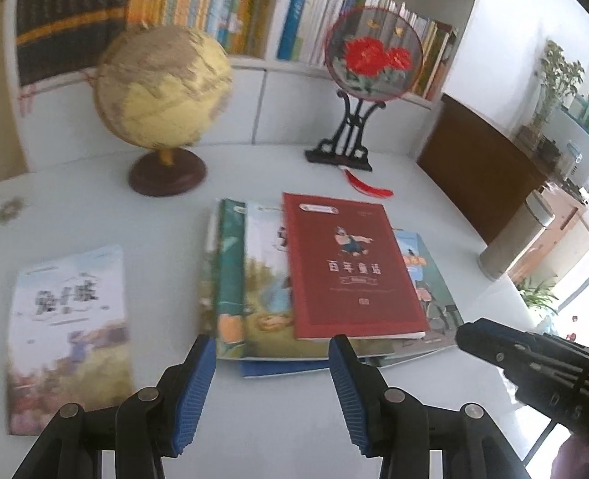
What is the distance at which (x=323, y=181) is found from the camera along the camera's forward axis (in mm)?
534

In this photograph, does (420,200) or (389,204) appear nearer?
(389,204)

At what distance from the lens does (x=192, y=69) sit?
27.0 centimetres

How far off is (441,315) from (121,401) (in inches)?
15.98

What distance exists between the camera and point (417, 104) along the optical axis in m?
0.642

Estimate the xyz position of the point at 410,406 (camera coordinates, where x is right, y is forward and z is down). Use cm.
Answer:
(3.5, 6.5, 4.7)

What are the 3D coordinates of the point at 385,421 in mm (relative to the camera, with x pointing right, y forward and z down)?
(27, 63, 50)

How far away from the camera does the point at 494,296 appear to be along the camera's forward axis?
1.456ft

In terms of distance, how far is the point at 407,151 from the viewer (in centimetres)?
76.3

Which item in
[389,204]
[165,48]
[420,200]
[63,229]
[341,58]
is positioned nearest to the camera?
[165,48]

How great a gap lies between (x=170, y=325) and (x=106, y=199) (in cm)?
25.0

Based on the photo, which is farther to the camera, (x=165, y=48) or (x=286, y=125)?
(x=286, y=125)

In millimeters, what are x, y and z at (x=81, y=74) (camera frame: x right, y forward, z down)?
(-353, 313, -301)

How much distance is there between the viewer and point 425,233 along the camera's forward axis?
0.512 meters

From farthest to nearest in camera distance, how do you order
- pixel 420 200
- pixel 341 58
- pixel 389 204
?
pixel 420 200, pixel 389 204, pixel 341 58

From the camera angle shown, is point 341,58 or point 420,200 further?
point 420,200

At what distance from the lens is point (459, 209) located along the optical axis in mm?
653

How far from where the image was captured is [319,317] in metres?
0.281

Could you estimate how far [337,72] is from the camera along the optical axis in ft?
1.502

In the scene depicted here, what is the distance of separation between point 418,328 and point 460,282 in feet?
0.698

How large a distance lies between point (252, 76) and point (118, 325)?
1.556ft

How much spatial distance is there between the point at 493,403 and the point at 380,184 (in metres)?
0.483

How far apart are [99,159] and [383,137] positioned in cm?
67.9
